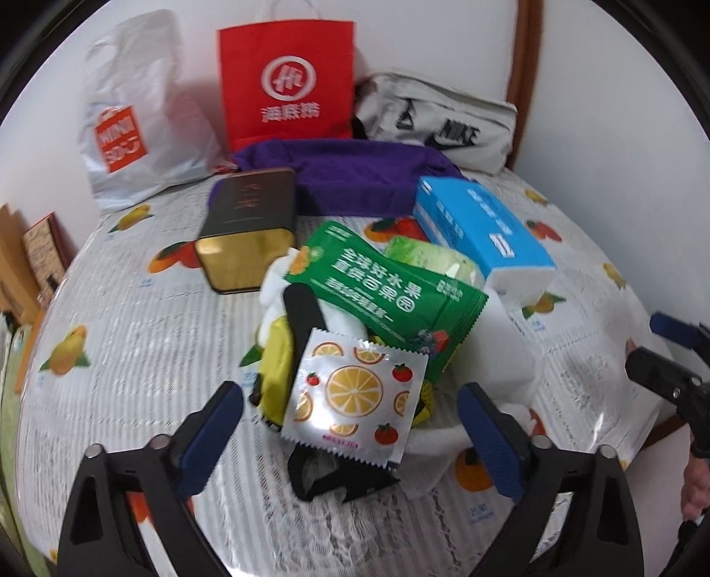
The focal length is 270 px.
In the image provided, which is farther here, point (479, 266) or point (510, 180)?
point (510, 180)

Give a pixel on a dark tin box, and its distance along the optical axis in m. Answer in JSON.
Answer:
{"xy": [249, 231], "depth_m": 0.180}

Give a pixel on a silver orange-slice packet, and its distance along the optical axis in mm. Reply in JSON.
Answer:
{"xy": [355, 395], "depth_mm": 133}

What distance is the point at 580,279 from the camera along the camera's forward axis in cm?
27.0

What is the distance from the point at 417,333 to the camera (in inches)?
5.66

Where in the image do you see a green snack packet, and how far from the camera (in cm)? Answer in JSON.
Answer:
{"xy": [386, 289], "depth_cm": 15.6}

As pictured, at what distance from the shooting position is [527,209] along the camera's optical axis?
0.388m

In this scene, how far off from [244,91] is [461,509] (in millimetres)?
568

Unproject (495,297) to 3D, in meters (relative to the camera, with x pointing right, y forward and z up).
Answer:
(0.110, 0.186, 0.009)

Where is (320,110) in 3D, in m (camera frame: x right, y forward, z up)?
(-0.052, 0.381, 0.344)

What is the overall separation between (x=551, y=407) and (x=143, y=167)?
1.863ft

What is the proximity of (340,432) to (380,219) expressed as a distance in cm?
24.7

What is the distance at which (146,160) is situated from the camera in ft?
0.906

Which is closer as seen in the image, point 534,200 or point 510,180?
point 534,200

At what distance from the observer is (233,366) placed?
6.93 inches

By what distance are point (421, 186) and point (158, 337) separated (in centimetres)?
30.1

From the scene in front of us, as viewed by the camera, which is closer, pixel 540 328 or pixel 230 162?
pixel 540 328

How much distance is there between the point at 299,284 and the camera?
0.176 metres

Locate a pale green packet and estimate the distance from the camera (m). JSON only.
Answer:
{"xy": [435, 262], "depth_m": 0.163}

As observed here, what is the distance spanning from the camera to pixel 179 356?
0.581 feet

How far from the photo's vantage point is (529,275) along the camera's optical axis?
19.1 cm
